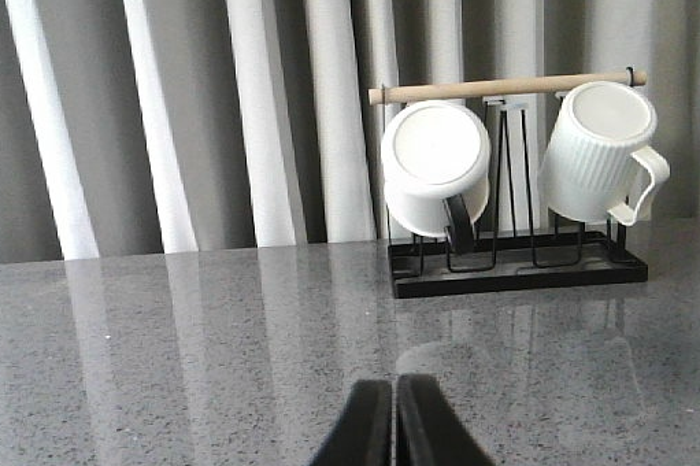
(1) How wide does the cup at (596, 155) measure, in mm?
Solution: 100 mm or so.
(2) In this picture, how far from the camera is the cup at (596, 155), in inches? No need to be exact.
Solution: That's 21 in.
